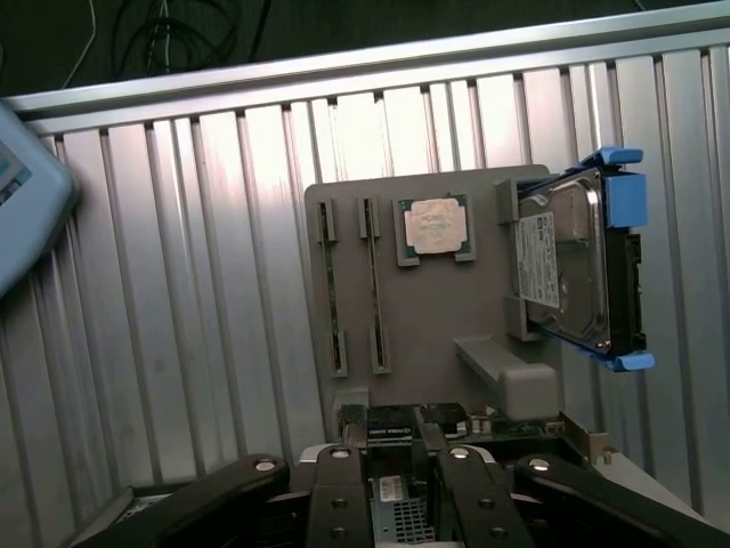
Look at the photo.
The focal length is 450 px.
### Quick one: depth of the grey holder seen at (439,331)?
I'd estimate 38.2 centimetres.

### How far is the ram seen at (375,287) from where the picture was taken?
Maybe 37.1 centimetres.

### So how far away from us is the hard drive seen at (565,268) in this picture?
27.2 centimetres.

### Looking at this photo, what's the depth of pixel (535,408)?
Roughly 24.7 centimetres from the viewpoint.

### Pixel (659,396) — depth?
Estimated at 39.3 centimetres.

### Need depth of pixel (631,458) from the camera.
Depth: 39.6 centimetres.

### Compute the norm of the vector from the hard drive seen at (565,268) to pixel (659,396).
I get 21.6 centimetres.

